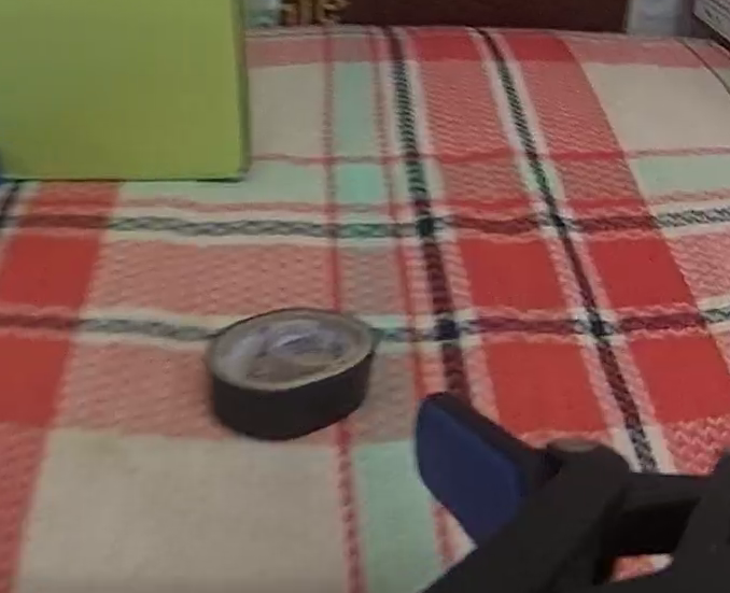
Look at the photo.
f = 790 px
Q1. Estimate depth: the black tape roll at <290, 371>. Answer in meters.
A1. approximately 0.205 meters

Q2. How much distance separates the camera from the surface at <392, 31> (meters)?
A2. approximately 0.402 meters

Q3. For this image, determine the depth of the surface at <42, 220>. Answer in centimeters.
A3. approximately 26.8 centimeters

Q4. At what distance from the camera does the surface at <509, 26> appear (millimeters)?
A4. approximately 434 millimeters

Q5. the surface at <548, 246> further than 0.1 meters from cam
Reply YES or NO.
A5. YES

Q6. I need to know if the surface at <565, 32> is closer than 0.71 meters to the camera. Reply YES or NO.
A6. YES

